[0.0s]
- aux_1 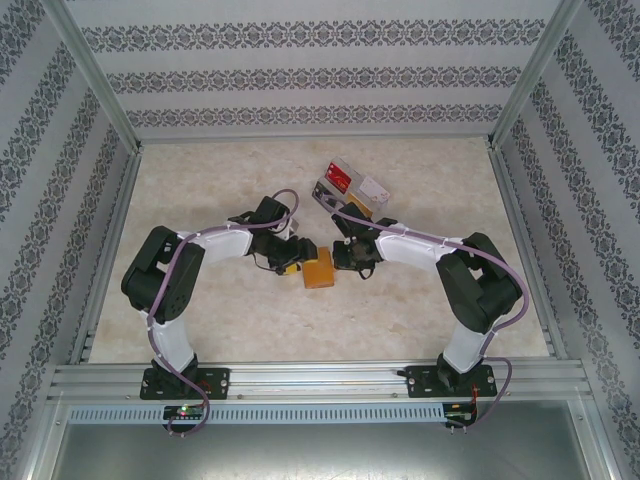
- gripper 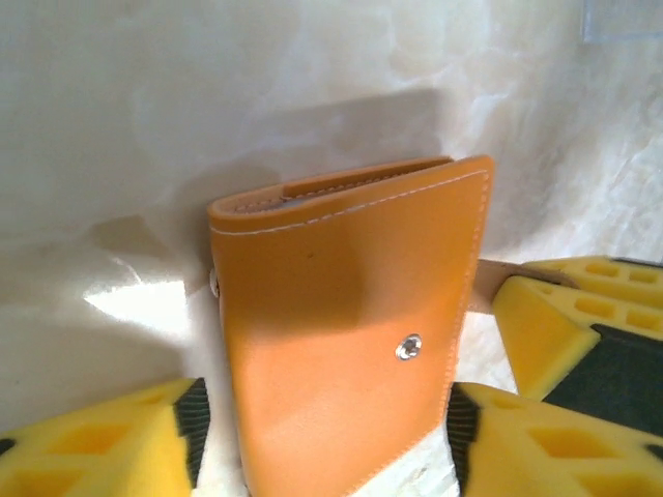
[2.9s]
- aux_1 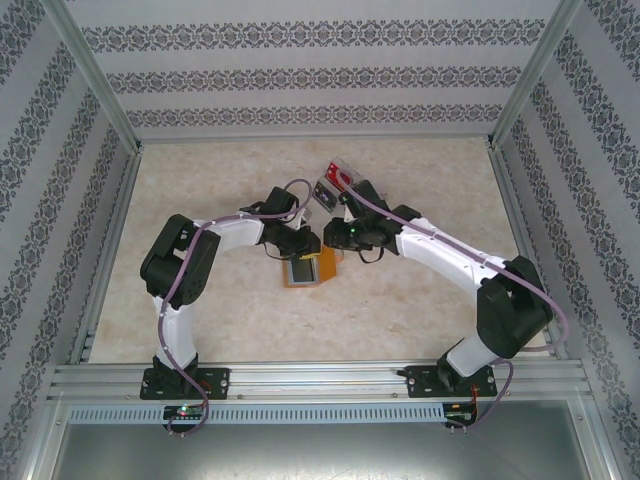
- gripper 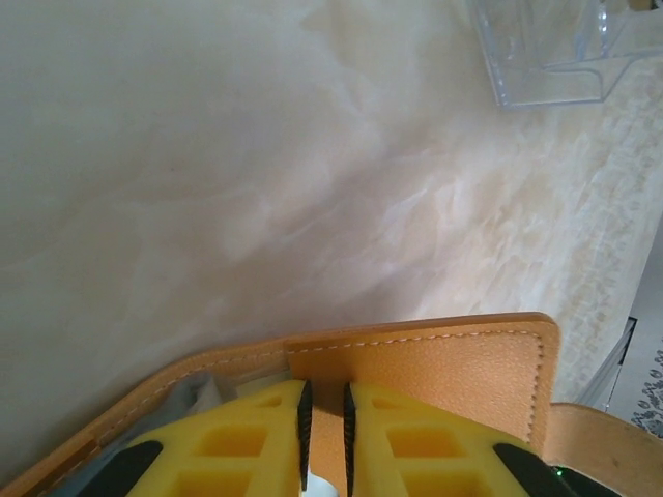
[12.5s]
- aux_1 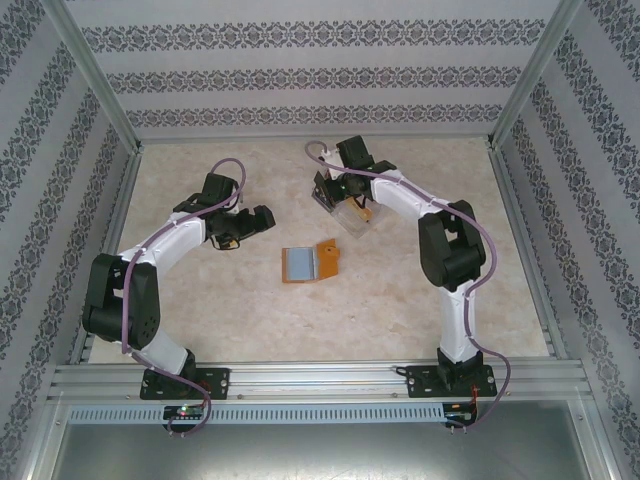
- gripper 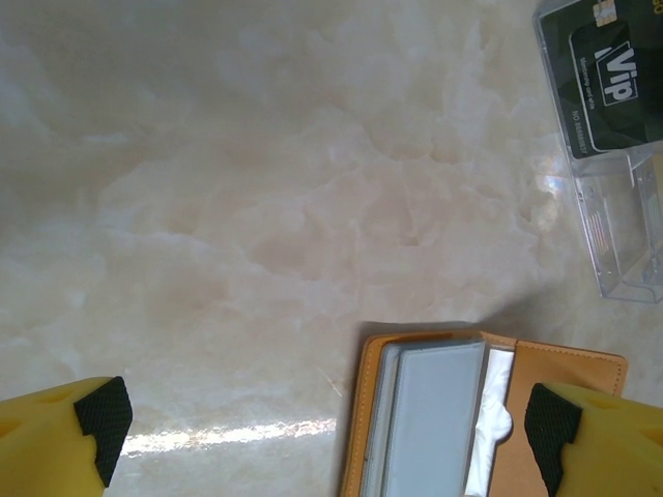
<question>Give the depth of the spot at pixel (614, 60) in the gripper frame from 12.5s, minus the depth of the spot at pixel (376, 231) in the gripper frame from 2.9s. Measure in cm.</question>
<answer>9.4</answer>
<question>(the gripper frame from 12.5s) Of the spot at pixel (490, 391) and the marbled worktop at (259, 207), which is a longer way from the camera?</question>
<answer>spot at pixel (490, 391)</answer>
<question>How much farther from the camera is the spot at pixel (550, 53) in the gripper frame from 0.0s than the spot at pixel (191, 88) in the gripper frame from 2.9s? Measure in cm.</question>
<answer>7.1</answer>
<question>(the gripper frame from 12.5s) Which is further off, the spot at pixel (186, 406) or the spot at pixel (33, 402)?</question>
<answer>spot at pixel (186, 406)</answer>
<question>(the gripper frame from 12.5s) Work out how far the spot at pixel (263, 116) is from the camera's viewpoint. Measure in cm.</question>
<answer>16.1</answer>
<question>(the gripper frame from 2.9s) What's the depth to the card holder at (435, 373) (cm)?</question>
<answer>9.0</answer>
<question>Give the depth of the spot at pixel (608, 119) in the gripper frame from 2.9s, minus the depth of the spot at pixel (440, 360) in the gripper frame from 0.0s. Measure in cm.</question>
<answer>10.1</answer>
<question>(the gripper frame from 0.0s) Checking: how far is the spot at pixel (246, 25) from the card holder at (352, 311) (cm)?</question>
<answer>6.3</answer>
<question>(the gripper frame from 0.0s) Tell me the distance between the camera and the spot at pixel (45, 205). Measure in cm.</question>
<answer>6.4</answer>
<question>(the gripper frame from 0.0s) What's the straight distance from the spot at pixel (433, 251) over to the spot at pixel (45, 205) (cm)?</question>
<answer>8.4</answer>
